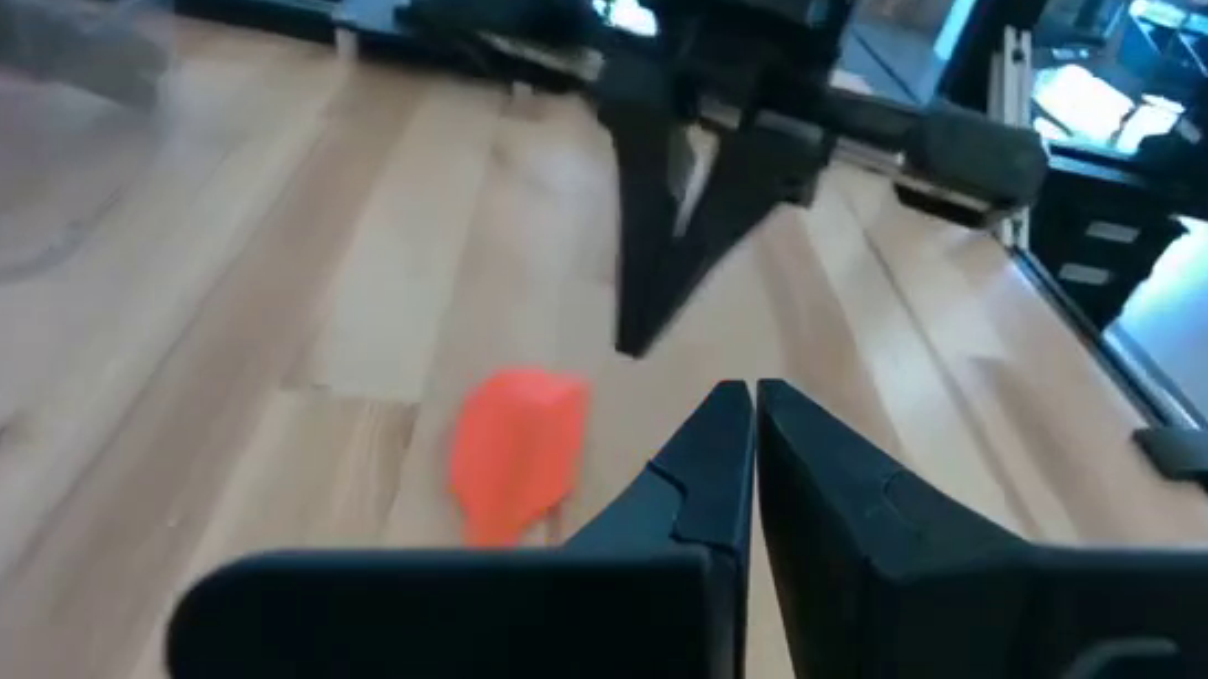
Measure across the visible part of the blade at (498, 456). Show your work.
True size: about 4.1 cm
Edges: (450, 456), (582, 456)
Apparent size = 582 - 450 = 132 px
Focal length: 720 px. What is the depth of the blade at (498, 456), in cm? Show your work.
Distance from the camera = focal length * true size / apparent size = 720 * 4.1 / 132 = 22.4 cm
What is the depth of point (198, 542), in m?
0.180
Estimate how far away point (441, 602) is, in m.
0.035
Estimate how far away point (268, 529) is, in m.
0.188
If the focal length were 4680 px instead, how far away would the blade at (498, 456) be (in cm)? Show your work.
Distance from the camera = focal length * true size / apparent size = 4680 * 4.1 / 132 = 145.4 cm
